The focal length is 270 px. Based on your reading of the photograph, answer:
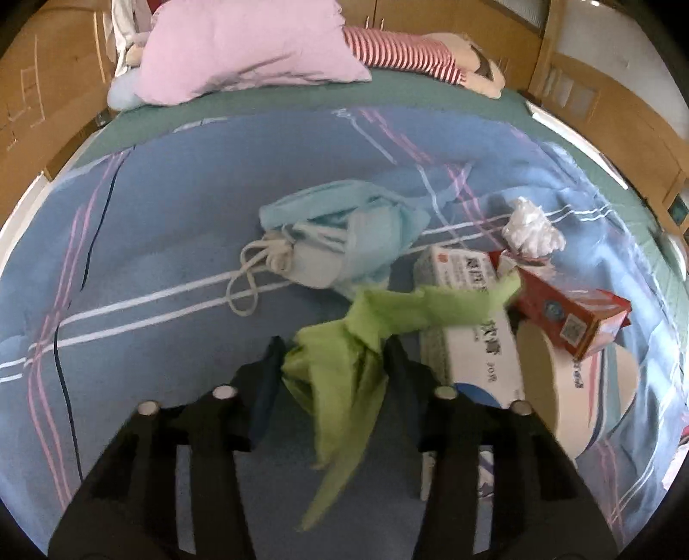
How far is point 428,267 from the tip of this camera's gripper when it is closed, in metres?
0.066

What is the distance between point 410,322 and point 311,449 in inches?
2.76

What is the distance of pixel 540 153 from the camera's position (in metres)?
0.341

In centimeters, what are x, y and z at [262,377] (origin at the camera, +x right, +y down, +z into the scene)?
(-2.5, 3.5, 8.4)

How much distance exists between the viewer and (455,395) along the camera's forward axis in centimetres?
7.2

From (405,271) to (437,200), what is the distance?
0.284 feet

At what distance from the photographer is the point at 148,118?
32.1cm

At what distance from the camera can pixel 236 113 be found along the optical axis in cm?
30.0

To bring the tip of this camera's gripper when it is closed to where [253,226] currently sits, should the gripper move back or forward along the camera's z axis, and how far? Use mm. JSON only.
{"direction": "forward", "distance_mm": 37}

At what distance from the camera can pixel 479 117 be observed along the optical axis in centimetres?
39.5

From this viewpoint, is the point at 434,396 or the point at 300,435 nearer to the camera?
the point at 434,396

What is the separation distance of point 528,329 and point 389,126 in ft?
0.930

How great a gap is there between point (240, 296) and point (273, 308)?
2.0cm

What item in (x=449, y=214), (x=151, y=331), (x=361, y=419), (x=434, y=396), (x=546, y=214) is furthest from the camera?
(x=546, y=214)

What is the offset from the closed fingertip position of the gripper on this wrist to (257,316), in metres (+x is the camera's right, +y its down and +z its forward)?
(-0.039, -0.015, 0.001)

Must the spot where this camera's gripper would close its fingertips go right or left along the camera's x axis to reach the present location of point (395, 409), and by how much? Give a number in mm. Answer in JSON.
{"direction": "right", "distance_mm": 28}

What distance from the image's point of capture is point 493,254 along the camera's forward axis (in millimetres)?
143

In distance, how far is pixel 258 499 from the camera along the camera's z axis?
80mm

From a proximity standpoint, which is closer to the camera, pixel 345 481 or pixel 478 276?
pixel 345 481

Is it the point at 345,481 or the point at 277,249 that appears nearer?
the point at 345,481

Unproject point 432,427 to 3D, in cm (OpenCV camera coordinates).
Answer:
(2.8, 4.3, 6.3)

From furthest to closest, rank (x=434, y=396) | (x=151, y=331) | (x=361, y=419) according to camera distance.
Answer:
(x=151, y=331), (x=361, y=419), (x=434, y=396)

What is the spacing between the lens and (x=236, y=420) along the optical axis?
6.6 centimetres

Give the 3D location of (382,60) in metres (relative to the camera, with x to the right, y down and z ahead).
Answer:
(0.135, -0.613, 0.558)

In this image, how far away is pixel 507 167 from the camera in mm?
266

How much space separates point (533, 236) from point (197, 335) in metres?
0.235

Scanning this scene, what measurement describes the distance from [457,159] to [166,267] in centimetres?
29.6
